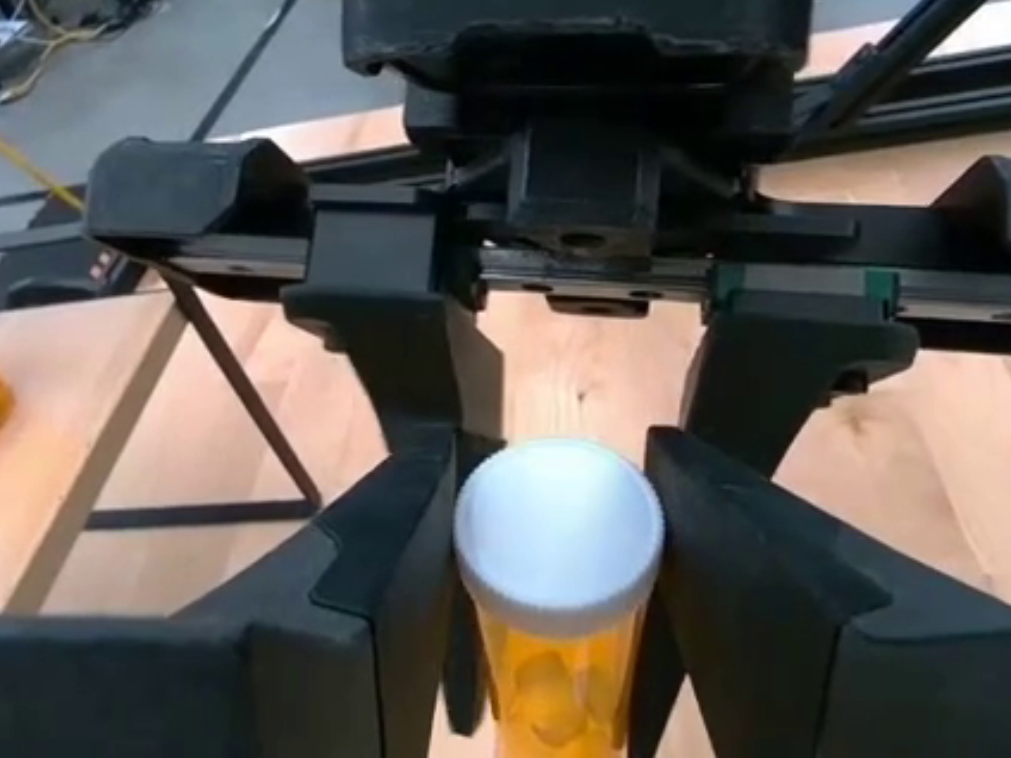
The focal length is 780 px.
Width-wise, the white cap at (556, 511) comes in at 2.5 centimetres.
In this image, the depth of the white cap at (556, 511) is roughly 9.5 centimetres.
